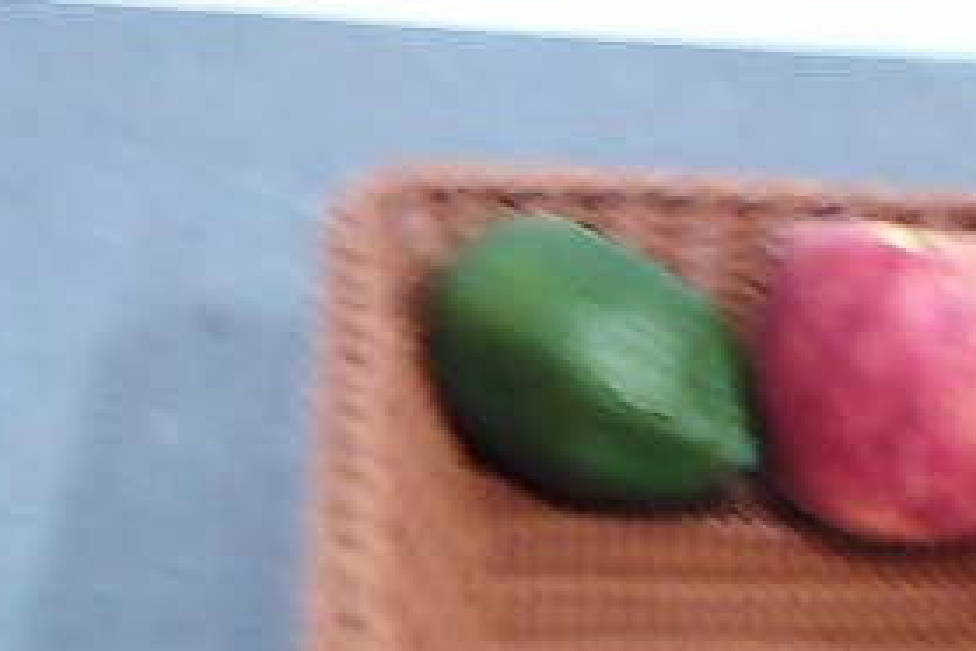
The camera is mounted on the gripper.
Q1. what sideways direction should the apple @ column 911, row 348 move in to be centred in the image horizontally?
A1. left

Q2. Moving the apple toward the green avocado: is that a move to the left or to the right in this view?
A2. left

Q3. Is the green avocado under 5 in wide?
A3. Yes.

